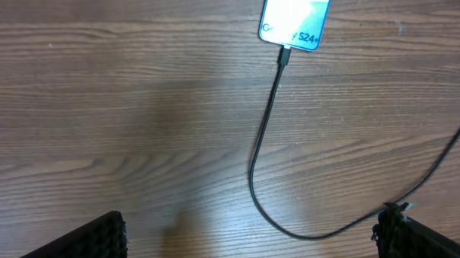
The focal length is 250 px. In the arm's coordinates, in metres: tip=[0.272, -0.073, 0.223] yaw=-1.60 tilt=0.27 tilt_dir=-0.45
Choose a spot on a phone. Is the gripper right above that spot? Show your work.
Phone: pixel (293, 20)
Spot straight below the gripper: (223, 125)
Error right in the image ≈ 0.083 m
Error up in the image ≈ 0.127 m
Image right, in the arm's axes = (cos(yaw), sin(yaw)) = (cos(-1.60), sin(-1.60)) = (-0.029, -1.000)
Image up, in the arm's axes = (-sin(yaw), cos(yaw)) = (1.000, -0.029)
Move = error right · image right + error up · image up = 0.083 · (-0.029, -1.000) + 0.127 · (1.000, -0.029) = (0.125, -0.087) m
New position = tip + move = (0.272, -0.073) + (0.125, -0.087) = (0.397, -0.160) m
Distance to move = √(0.125² + (-0.087)²) = 0.152 m
Lined up (within 0.02 m)? 0.152 ≥ 0.02, so no
